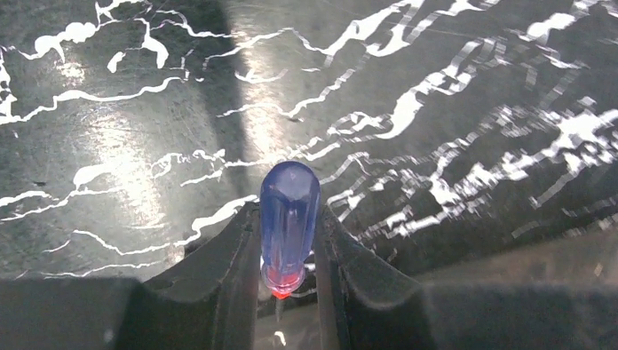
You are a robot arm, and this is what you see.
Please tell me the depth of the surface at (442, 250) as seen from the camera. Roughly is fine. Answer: The range from the camera to the surface at (442, 250) is 329 mm.
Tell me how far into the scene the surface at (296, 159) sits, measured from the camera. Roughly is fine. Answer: The image puts the surface at (296, 159) at a depth of 242 mm.
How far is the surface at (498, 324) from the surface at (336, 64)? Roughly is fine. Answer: The segment joining the surface at (498, 324) and the surface at (336, 64) has a length of 200 mm.
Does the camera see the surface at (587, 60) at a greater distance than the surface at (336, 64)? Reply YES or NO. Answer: YES.
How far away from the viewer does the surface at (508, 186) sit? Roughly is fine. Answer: From where the picture was taken, the surface at (508, 186) is about 312 mm away.
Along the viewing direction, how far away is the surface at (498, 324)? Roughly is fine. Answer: The camera is separated from the surface at (498, 324) by 33 mm.
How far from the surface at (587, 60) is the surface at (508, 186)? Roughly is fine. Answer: Between the surface at (508, 186) and the surface at (587, 60), the distance is 104 mm.
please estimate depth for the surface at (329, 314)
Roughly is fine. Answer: The surface at (329, 314) has a depth from the camera of 91 mm.
